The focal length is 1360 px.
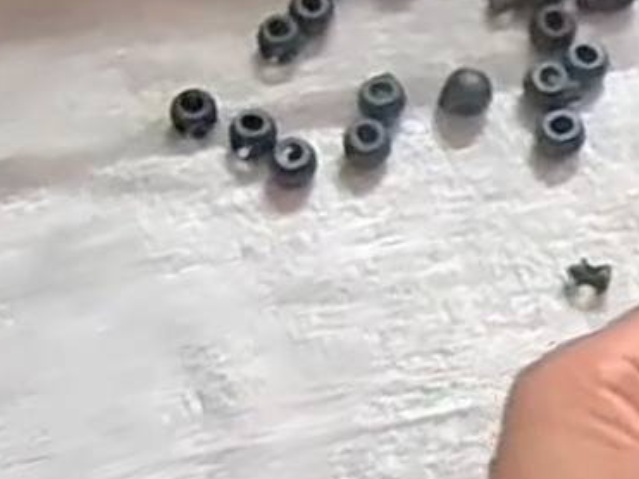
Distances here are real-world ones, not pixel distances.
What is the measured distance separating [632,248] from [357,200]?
87 mm

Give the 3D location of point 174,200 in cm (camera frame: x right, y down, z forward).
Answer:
(-4.6, -1.2, 43.6)

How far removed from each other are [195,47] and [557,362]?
7.20 inches

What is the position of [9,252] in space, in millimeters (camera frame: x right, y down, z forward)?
(-99, 4, 433)

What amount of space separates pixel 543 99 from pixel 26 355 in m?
0.182

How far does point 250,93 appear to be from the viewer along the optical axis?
0.449m

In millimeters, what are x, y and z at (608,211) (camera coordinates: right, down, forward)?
(91, -9, 426)

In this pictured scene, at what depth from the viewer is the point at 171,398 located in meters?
0.408

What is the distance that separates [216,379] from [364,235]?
65 millimetres

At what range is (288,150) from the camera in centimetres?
43.4

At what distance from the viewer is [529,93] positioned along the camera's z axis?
1.442 ft

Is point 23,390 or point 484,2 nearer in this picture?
point 23,390

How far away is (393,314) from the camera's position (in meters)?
0.417

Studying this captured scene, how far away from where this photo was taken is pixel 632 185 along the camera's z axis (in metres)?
0.430

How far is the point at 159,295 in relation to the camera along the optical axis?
0.423 meters

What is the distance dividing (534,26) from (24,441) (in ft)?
0.689

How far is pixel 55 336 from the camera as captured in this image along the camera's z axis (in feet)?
1.381

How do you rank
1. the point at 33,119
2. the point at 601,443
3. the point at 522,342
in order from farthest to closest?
the point at 33,119
the point at 522,342
the point at 601,443

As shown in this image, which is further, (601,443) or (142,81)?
(142,81)

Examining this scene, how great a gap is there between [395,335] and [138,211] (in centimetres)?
9.2

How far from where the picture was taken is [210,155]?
1.447 ft

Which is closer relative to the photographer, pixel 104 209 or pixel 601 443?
pixel 601 443

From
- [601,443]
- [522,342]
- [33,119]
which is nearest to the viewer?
[601,443]
